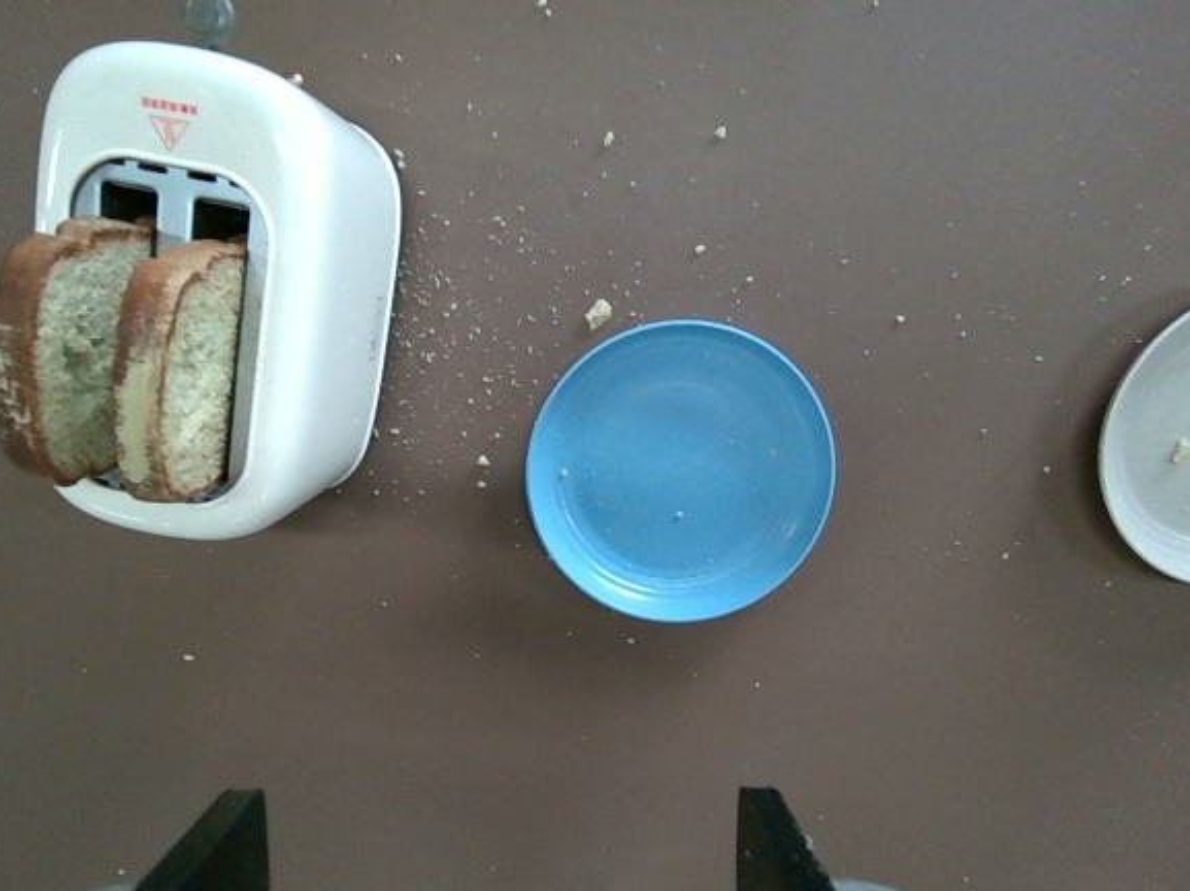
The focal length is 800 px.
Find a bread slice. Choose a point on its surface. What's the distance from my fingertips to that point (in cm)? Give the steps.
Where the fingertips would meet: at (505, 806), depth ~ 16.4 cm
Bread slice: at (50, 320), depth ~ 30.1 cm
Ahead = object depth - fingertip depth = 30.1 - 16.4 = 13.7 cm
Right of the fingertips ~ -18.1 cm
Down from the fingertips ~ -13.2 cm
Total distance = sqrt(ahead**2 + right**2 + down**2) = sqrt(13.7**2 + (-18.1)**2 + (-13.2)**2) = 26.3 cm
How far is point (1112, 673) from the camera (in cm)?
56.3
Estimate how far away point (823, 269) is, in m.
0.50
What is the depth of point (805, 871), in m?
0.12
